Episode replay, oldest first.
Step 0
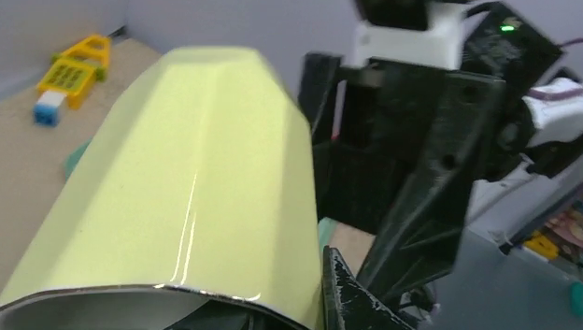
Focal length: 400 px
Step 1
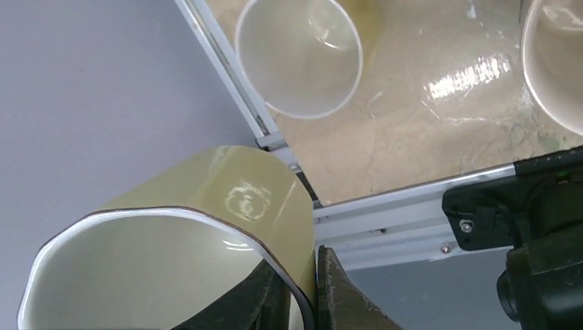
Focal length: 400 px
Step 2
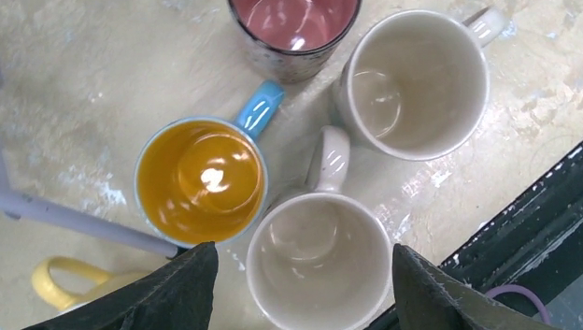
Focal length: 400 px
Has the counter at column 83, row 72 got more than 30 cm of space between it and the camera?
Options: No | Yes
Yes
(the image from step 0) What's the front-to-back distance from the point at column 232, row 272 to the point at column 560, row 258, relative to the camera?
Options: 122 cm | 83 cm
83 cm
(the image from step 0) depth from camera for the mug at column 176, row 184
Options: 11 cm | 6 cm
11 cm
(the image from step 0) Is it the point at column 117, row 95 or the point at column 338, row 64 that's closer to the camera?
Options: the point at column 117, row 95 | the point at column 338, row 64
the point at column 338, row 64
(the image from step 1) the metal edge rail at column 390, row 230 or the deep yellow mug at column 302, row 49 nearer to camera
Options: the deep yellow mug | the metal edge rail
the deep yellow mug
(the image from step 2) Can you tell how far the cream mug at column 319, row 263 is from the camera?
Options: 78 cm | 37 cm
37 cm
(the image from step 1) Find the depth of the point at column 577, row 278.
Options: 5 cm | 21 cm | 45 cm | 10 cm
21 cm
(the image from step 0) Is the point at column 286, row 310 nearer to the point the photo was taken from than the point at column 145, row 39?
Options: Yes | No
Yes
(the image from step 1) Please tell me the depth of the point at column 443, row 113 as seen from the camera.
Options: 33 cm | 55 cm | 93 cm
33 cm
